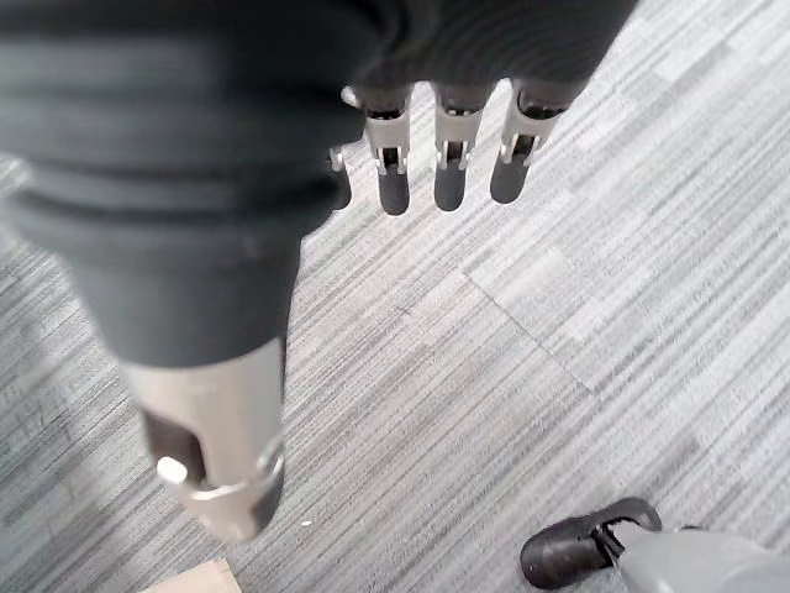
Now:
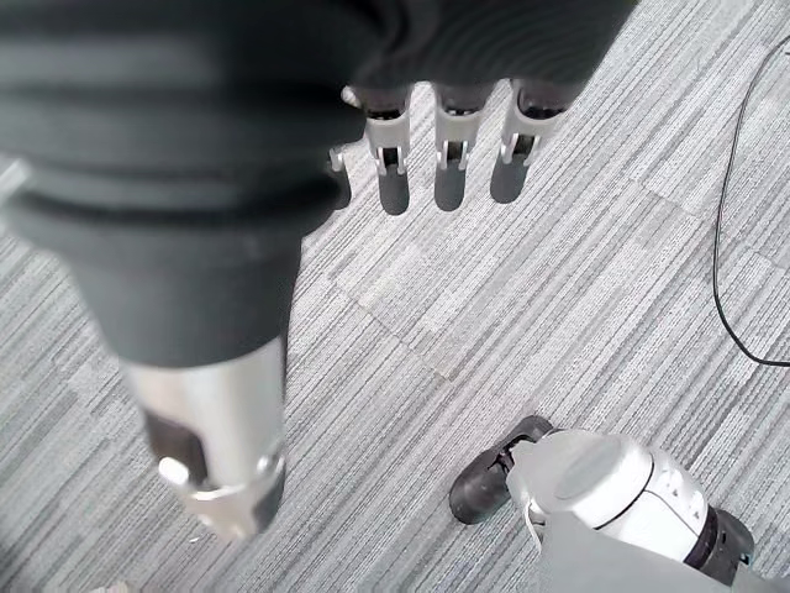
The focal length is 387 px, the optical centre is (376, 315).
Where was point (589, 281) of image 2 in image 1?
[755, 305]
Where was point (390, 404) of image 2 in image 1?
[526, 409]
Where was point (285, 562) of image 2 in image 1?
[399, 565]
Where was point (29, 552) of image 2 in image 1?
[123, 515]
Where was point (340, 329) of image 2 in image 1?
[472, 325]
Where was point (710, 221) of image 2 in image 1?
out of view
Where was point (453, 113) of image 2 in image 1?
on the gripper
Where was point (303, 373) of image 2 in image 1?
[431, 365]
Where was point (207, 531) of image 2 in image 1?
[318, 517]
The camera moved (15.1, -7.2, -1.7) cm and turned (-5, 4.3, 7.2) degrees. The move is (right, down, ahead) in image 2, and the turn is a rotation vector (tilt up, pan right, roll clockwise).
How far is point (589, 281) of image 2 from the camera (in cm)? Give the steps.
Match in image 1: (755, 305)
Lens distortion: small
Without the rotation = (755, 305) rotated by (5, -4.3, -7.2) degrees = (700, 230)
Disparity in x = 700 − 589 = 111 px
Pixels from centre = 700 − 376 = 324 px
Depth = (focal length × move right − pixels from centre × move ahead) ÷ disparity = (387 × 15.1 − 324 × (-1.7)) ÷ 111 = (5843.7 − (-550.8)) ÷ 111 = 6394.5 ÷ 111 = 57.6 cm
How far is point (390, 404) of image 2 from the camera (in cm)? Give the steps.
Match in image 1: (526, 409)
Lens distortion: small
Without the rotation = (526, 409) rotated by (5, -4.3, -7.2) degrees = (500, 355)
Disparity in x = 500 − 390 = 110 px
Pixels from centre = 500 − 376 = 124 px
Depth = (focal length × move right − pixels from centre × move ahead) ÷ disparity = (387 × 15.1 − 124 × (-1.7)) ÷ 110 = (5843.7 − (-210.8)) ÷ 110 = 6054.5 ÷ 110 = 55.0 cm
